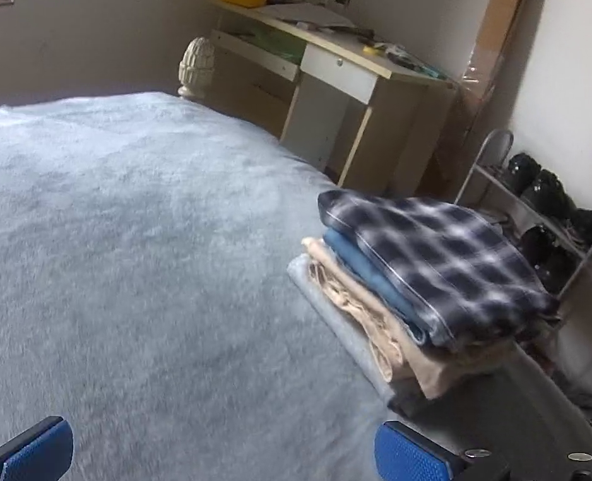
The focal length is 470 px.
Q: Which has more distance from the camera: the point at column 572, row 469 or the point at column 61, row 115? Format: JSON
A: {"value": "point at column 61, row 115"}
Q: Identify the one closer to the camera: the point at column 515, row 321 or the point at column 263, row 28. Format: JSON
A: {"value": "point at column 515, row 321"}
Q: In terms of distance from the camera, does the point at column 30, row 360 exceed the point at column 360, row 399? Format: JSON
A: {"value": false}
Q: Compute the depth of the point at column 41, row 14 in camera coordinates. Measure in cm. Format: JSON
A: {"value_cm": 121.2}
